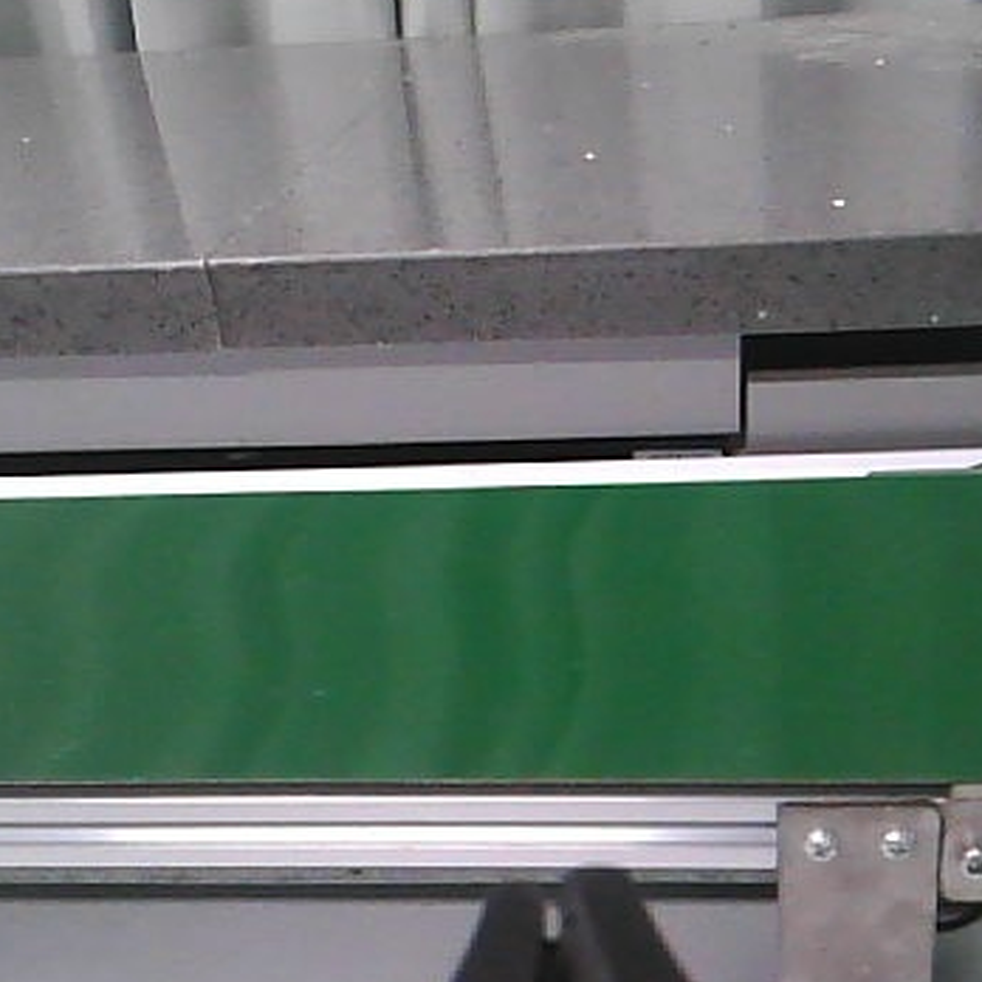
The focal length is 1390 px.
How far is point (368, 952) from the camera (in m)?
0.366
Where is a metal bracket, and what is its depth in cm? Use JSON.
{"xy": [853, 862], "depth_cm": 29.9}
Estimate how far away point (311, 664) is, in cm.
35.3
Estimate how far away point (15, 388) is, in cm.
62.5
